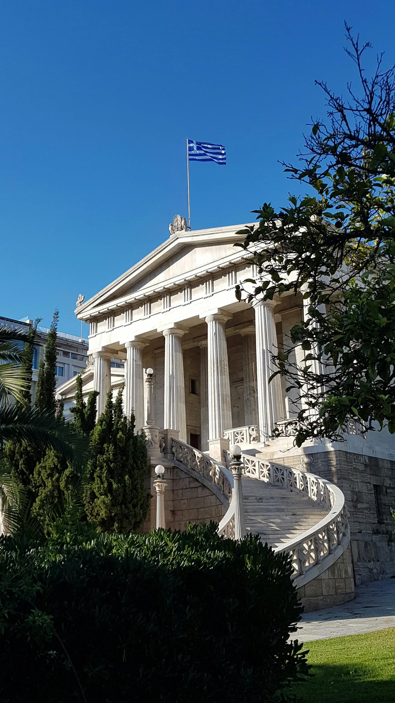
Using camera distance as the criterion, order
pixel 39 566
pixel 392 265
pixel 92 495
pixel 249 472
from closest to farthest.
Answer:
pixel 39 566, pixel 392 265, pixel 92 495, pixel 249 472

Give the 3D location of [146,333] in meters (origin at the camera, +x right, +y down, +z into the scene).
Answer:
(-2.92, -1.01, 37.12)

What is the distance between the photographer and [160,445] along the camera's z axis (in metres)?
25.3

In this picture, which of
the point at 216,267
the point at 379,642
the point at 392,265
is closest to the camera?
the point at 392,265

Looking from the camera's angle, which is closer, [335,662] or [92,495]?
[335,662]

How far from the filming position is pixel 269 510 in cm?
2181

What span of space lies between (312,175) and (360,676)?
20.6 ft

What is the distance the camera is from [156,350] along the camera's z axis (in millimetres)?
41594

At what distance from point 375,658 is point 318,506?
43.7ft

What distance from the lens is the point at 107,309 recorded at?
3906 centimetres

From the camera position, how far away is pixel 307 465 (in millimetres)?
27188

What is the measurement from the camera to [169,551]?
5887mm

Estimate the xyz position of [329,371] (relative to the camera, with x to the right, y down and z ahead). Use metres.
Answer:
(6.08, 0.93, 30.05)

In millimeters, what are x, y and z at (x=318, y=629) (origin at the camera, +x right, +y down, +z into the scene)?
(2477, 5712, 13383)

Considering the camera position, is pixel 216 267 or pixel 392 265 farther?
pixel 216 267

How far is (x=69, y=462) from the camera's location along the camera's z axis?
12562 millimetres

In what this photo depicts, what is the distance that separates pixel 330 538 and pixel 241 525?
4185mm

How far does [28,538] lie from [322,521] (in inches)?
553

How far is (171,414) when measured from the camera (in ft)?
110

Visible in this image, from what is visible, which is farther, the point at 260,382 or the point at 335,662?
the point at 260,382

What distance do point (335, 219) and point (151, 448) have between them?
1787cm

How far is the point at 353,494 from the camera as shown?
2625cm

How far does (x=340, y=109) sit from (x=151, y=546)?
17.9 feet
